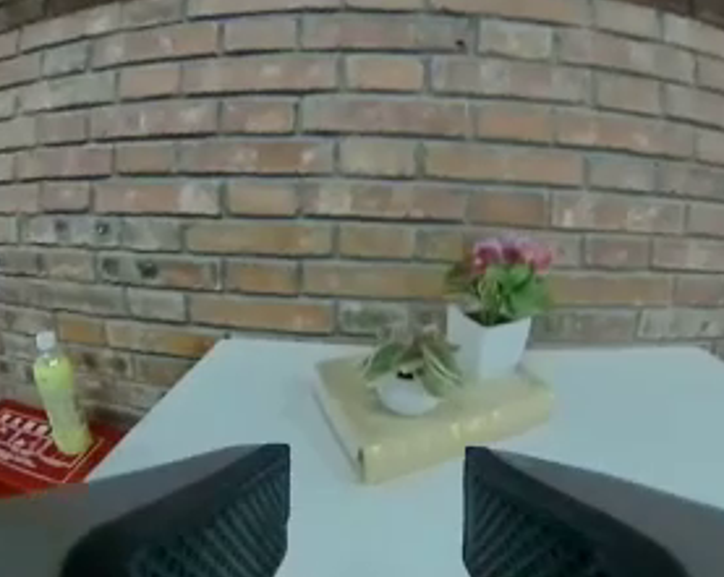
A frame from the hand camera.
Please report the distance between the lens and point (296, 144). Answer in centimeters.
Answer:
Estimated at 52.7 cm.
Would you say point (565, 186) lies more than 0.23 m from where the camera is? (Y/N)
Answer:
Y
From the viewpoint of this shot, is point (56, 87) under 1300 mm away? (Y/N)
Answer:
Y
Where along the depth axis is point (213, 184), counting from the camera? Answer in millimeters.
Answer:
Looks like 552 mm.
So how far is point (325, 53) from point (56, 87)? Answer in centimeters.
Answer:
I'd say 47.2 cm.
